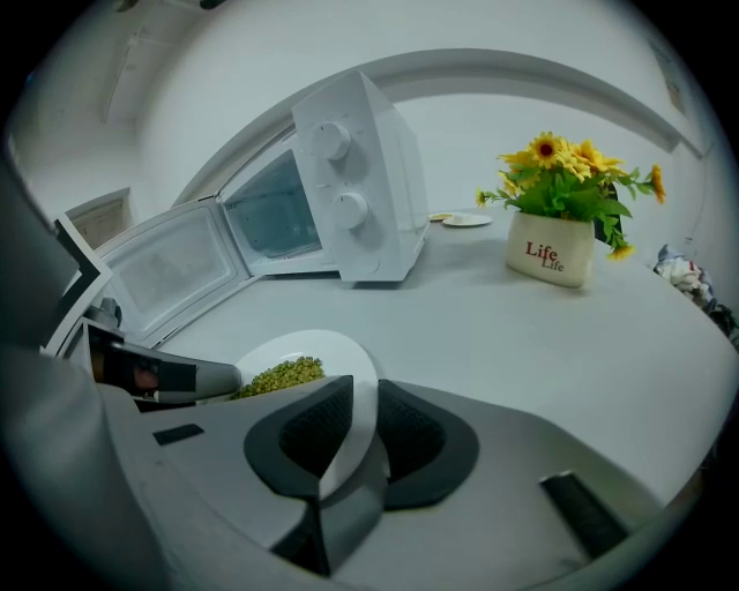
farther item, the plate located at [328, 345] vs point [419, 180]: point [419, 180]
closest to lens, point [288, 402] or point [223, 241]: point [288, 402]
point [373, 149] distance from lens: 5.6 inches
est. distance the plate located at [328, 345] to point [397, 157]: 8.9 inches
spatial distance point [223, 241] to point [320, 155]: 14.8 inches
